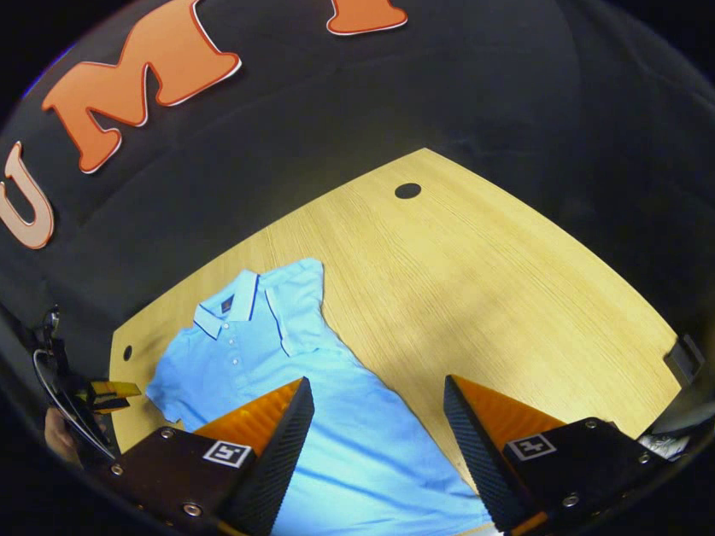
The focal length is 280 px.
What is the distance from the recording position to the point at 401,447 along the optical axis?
0.233 m

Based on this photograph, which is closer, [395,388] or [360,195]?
[395,388]

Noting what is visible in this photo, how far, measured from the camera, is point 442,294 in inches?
13.37

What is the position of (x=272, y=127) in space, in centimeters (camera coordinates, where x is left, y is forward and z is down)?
(15.2, 40.6, -27.9)

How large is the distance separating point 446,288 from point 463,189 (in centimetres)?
23.6

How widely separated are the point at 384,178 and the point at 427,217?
0.178m

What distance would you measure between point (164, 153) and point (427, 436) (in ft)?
1.976

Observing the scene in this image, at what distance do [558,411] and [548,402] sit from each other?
0.060 ft

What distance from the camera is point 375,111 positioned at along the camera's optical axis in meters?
0.450

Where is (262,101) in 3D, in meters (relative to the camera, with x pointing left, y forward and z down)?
(0.161, 0.355, -0.311)

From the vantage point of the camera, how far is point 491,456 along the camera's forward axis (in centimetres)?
6.1

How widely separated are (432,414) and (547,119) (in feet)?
2.298

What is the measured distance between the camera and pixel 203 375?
15.06 inches

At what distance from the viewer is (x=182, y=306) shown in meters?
0.530

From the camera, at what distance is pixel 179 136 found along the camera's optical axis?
0.336m

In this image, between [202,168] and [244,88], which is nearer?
[244,88]

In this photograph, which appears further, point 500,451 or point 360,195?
point 360,195

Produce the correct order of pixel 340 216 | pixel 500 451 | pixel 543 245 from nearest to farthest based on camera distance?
pixel 500 451 < pixel 543 245 < pixel 340 216

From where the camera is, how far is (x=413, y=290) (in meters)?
0.359

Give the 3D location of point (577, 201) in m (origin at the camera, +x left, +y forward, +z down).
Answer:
(-0.601, 0.548, -0.209)

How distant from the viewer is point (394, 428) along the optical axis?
25.2 centimetres

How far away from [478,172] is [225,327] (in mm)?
771

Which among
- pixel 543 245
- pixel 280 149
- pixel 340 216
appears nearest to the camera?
pixel 543 245
